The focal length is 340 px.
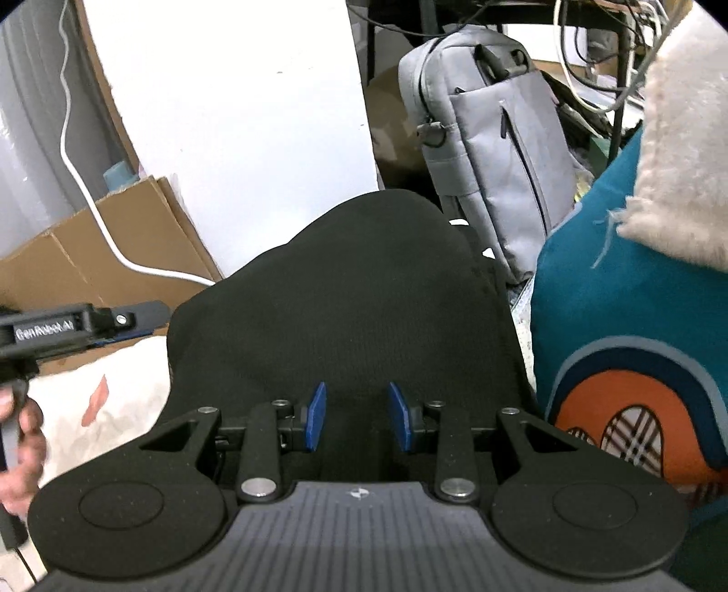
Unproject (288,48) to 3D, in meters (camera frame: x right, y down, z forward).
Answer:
(-0.062, -0.218, 0.217)

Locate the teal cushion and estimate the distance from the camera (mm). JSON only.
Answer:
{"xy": [628, 328], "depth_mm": 116}

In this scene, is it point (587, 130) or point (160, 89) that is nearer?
point (160, 89)

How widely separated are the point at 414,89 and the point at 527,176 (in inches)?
6.22

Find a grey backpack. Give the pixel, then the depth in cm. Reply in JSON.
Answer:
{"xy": [492, 137], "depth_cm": 29.7}

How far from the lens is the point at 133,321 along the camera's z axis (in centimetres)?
17.1

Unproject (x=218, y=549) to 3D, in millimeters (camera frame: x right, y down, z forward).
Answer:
(-22, 36, 38)

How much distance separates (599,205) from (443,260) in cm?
12.0

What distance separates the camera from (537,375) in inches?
8.87

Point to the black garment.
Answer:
(346,310)

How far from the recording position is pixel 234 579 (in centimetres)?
3.3

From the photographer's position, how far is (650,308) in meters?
0.10

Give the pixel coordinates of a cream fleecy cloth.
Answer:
(683,160)

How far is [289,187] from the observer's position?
1.037ft

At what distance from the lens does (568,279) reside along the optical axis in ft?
0.55

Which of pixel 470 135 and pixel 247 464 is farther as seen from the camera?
pixel 470 135

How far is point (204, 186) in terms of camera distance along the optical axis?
301 millimetres

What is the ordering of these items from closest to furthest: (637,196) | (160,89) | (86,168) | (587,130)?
(637,196)
(160,89)
(86,168)
(587,130)

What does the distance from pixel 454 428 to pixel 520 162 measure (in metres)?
0.34

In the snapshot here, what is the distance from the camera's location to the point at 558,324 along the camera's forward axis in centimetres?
18.0

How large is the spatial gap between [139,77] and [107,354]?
16.14 inches
